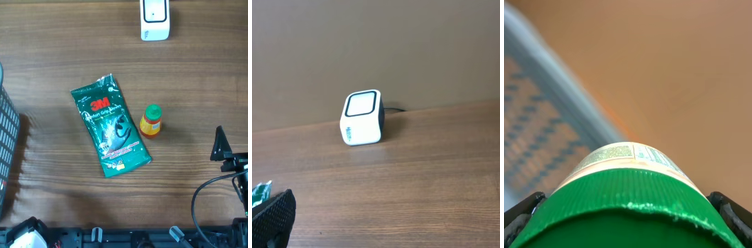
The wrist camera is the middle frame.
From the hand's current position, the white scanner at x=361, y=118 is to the left.
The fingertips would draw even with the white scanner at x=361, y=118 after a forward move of 38.4 cm.
